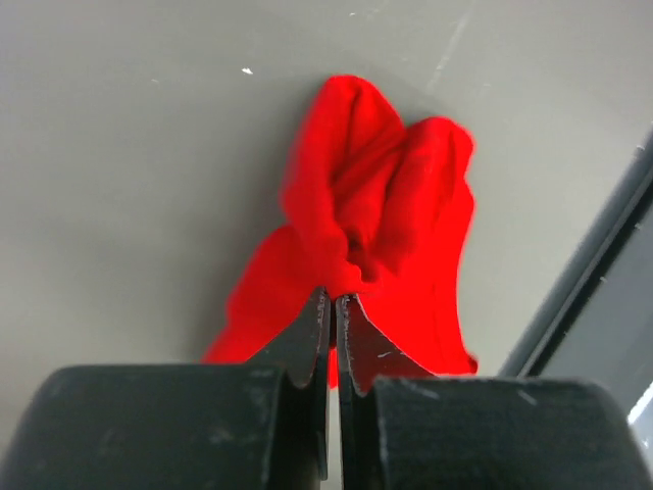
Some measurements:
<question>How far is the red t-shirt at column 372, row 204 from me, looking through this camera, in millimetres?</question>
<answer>about 252 mm</answer>
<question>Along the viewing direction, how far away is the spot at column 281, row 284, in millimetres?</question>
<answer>about 277 mm</answer>
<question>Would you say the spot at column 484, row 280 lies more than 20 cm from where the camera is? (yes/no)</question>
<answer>yes</answer>
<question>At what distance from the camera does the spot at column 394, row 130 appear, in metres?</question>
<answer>about 0.274 m</answer>
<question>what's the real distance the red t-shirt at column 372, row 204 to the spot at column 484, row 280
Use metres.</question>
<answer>about 0.143 m</answer>
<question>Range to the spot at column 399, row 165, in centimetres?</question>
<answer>about 26.8 cm</answer>
